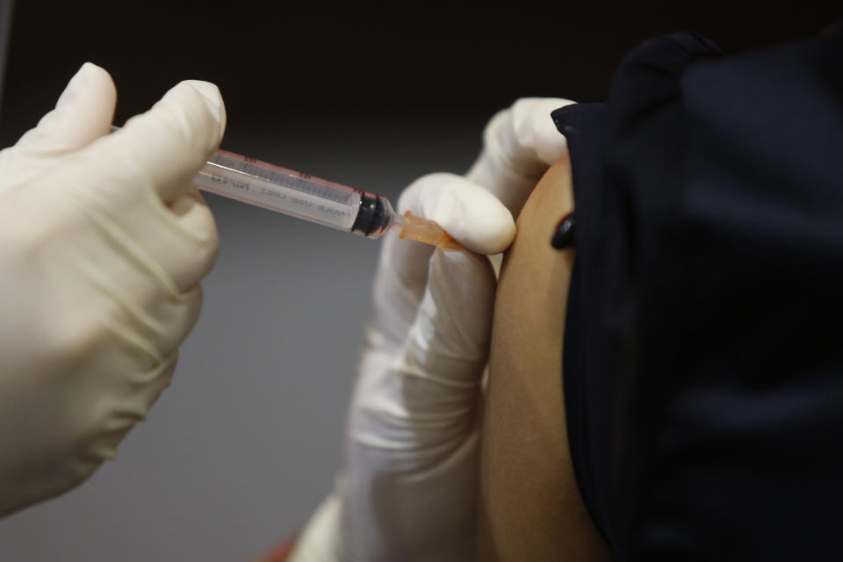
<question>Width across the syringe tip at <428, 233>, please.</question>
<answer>Roughly 0.6 cm</answer>
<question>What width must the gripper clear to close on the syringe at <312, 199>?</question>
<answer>Roughly 1.0 cm</answer>
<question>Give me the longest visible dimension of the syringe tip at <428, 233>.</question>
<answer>Roughly 1.7 cm</answer>
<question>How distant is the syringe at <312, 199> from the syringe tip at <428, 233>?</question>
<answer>Roughly 3.1 cm</answer>
